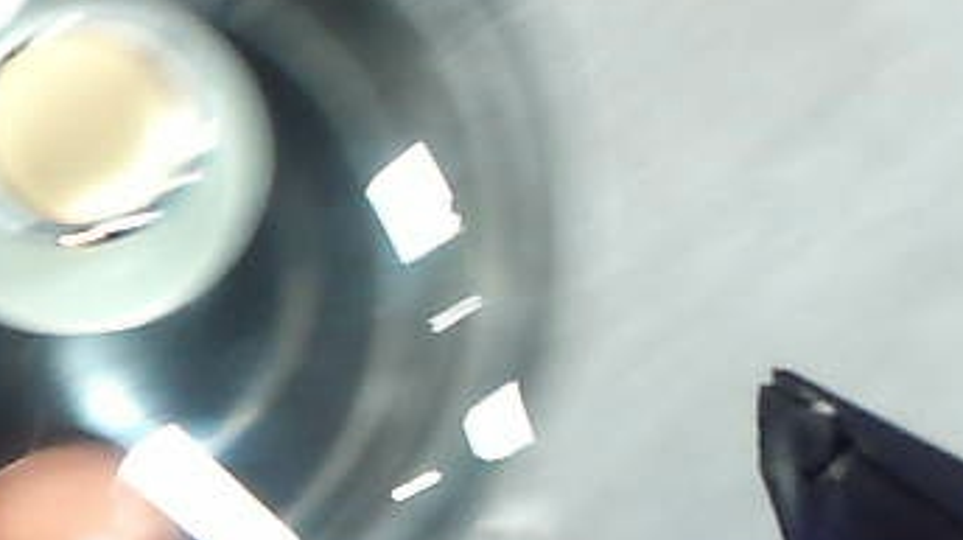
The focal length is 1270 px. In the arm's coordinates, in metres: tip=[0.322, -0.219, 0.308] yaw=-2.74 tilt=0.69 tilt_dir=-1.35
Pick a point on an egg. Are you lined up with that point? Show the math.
Egg: at (68, 530)
Going straight down, the gripper lands at: (218, 528)
Error right in the image ≈ -0.041 m
Error up in the image ≈ -0.003 m
Image right, in the arm's axes = (cos(yaw), sin(yaw)) = (cos(-2.74), sin(-2.74)) = (-0.920, -0.391)
Image up, in the arm's axes = (-sin(yaw), cos(yaw)) = (0.391, -0.920)
Move = error right × image right + error up × image up = -0.041 × (-0.920, -0.391) + (-0.003) × (0.391, -0.920) = (0.037, 0.019) m
Target = tip + move = (0.322, -0.219) + (0.037, 0.019) = (0.359, -0.200) m
Distance to move = √(0.037² + 0.019²) = 0.042 m
Lined up (within 0.02 m)? 0.042 ≥ 0.02, so no
